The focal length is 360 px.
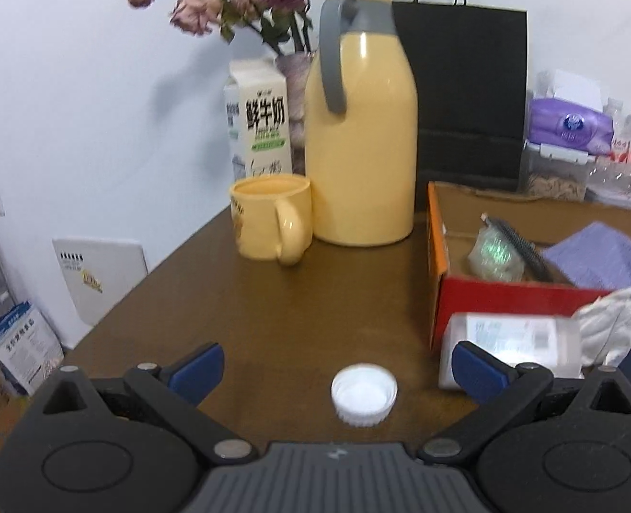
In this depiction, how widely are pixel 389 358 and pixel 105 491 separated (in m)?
0.235

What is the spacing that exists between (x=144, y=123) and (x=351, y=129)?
0.560 m

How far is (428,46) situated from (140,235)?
0.770 meters

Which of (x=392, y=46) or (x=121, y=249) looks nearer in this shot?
(x=392, y=46)

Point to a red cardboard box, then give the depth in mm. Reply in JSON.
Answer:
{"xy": [509, 291], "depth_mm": 207}

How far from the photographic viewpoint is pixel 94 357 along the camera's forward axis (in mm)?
261

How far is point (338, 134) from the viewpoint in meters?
0.370

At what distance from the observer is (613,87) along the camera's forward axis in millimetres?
434

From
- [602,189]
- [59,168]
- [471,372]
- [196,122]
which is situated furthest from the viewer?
[59,168]

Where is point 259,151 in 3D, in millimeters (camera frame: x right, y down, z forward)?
(-79, -147, 483)

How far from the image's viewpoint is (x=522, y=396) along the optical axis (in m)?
0.073

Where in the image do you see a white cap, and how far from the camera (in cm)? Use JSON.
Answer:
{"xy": [364, 394], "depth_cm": 20.5}

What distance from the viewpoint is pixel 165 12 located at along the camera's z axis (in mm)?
572

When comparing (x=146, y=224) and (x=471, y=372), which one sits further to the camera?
(x=146, y=224)

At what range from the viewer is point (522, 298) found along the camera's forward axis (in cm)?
20.6

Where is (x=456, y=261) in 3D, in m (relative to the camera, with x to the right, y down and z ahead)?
(0.156, 0.006, 0.376)

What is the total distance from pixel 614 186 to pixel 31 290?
1830 mm

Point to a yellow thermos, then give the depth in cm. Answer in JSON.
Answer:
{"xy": [361, 152], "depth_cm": 37.5}

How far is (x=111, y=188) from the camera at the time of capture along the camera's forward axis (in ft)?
2.609

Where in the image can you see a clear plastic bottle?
(509, 348)

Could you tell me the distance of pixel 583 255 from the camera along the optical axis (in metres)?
0.282
